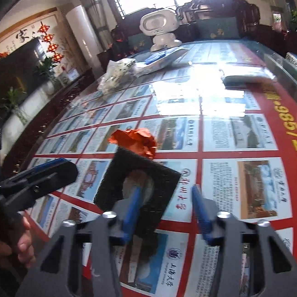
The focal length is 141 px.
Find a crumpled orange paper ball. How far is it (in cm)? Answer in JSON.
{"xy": [138, 139], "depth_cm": 15.6}
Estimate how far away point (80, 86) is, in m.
1.401
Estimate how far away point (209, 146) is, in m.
0.164
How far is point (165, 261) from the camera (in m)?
0.098
